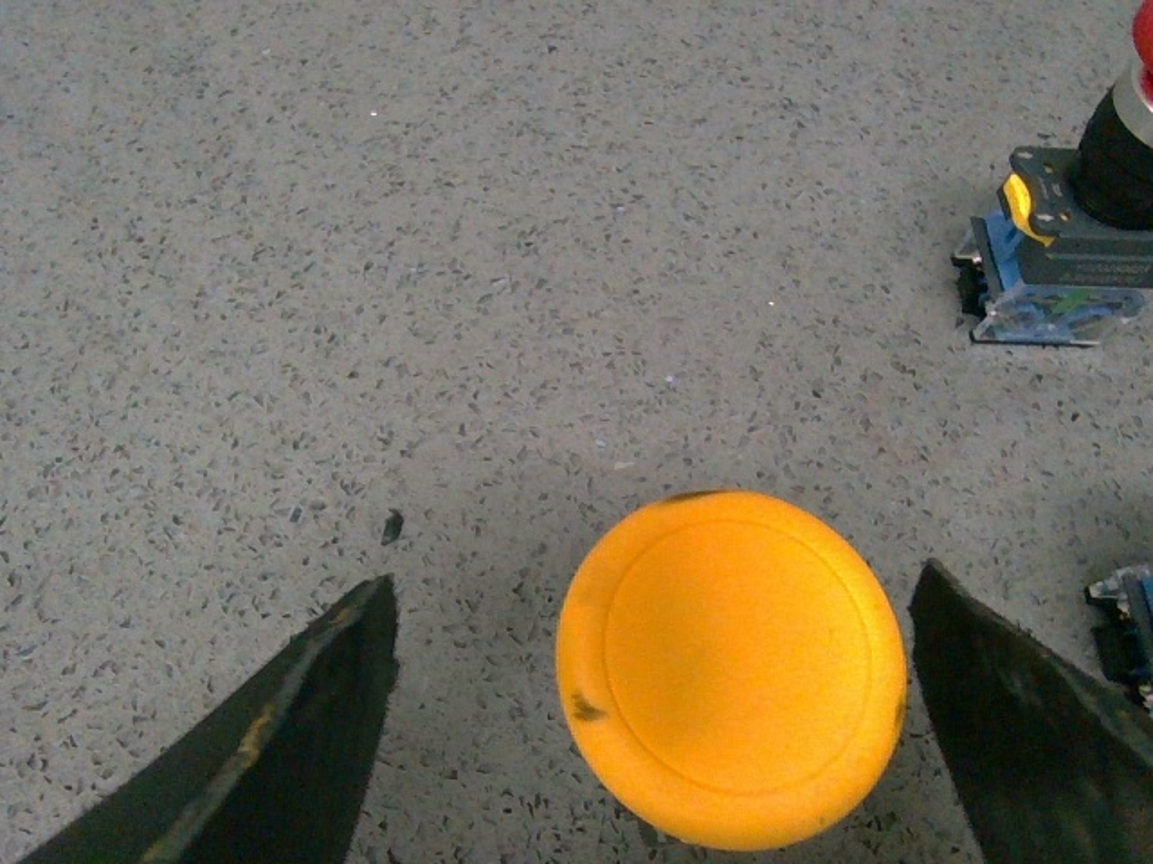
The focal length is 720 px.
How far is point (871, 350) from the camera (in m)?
0.183
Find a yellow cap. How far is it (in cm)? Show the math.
Pixel: (728, 672)
Endpoints: (555, 670), (907, 670)
Span in pixels = 907 − 555 = 352 px
Physical span ≈ 3.8 cm
Depth = focal length × physical span / span in pixels = 720 × 3.8 / 352 = 7.8 cm
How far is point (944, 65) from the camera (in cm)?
23.5
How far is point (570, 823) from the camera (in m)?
0.135
